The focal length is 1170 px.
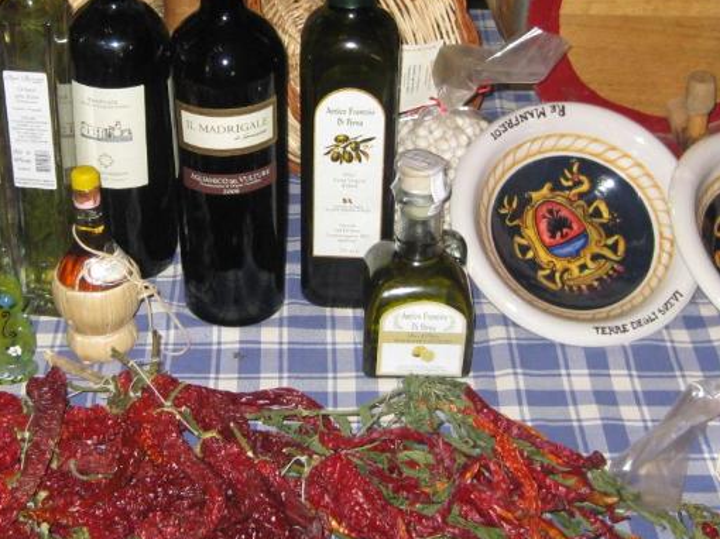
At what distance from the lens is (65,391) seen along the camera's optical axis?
107 cm

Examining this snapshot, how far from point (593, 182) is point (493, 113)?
36cm

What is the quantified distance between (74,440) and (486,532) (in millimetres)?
367

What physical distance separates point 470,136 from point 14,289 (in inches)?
23.3

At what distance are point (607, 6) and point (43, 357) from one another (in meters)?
0.85

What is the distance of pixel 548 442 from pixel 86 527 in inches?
17.0

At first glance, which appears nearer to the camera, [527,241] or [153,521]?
[153,521]

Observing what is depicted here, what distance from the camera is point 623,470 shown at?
112 cm

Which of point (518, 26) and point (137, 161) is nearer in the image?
point (137, 161)

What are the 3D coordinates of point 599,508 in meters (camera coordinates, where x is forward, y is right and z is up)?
(1.08, 0.21, -0.21)

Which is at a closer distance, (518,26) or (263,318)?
(263,318)

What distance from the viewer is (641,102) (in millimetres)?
1603

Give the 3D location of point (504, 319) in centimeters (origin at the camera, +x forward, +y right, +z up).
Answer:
(132, 16, -6)

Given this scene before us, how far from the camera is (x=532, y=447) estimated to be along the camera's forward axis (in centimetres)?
109

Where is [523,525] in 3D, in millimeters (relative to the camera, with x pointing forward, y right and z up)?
(1011, 135, -215)

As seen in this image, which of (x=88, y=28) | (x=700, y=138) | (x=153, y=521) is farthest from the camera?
(x=700, y=138)

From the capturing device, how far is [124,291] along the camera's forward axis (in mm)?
1164

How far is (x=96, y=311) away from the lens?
117 centimetres

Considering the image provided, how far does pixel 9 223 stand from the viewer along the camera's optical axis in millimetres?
1227

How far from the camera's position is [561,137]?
1.34 m

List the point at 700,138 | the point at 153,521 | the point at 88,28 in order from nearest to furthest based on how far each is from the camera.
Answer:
the point at 153,521, the point at 88,28, the point at 700,138

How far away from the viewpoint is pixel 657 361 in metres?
1.28

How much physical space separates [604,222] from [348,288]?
0.30m
